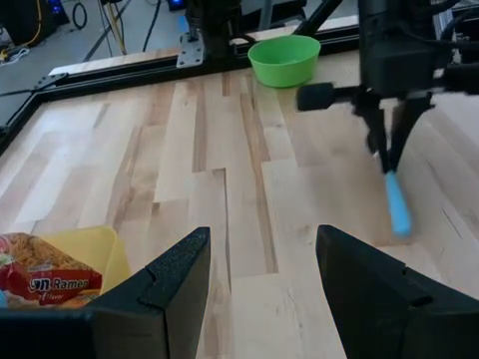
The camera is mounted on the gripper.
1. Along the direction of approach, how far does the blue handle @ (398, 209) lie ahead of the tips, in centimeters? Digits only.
18.2
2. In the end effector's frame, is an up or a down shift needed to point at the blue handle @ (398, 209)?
down
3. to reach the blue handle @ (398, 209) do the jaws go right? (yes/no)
Yes
